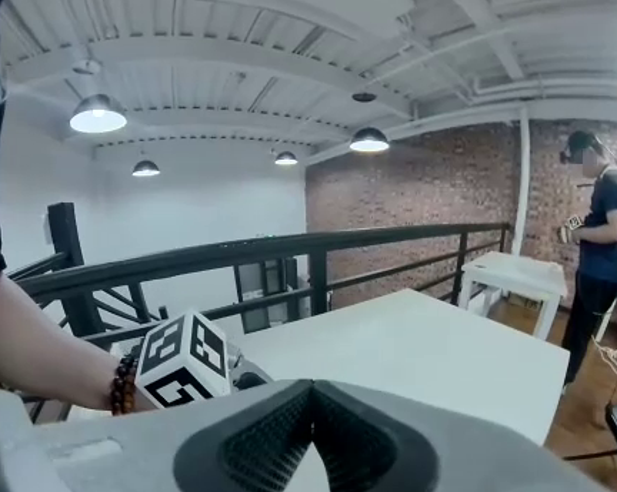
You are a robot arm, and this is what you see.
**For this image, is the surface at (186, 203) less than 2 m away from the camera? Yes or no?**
no

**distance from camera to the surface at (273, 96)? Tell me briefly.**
The depth is 3.10 m.

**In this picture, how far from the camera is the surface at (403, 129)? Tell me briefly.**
3.26 m.

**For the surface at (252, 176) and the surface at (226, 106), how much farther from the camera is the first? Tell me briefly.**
1.99 m behind.

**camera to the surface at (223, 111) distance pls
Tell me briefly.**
It's about 3.39 m away.

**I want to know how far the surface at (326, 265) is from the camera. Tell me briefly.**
About 0.85 m.

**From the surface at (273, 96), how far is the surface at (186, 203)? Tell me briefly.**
The distance is about 3.05 m.

